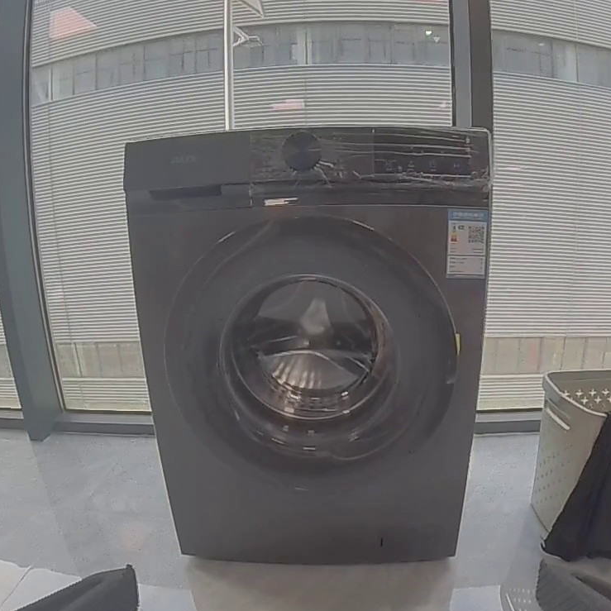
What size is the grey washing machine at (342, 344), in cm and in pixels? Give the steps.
Actual size ~ 55.2 cm
Endpoints: (143, 350), (481, 341)
Apparent size = sqrt((481 - 143)**2 + (350 - 341)**2) = 338 px
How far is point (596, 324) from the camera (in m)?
1.255
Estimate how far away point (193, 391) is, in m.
0.669
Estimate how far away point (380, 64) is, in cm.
105.7
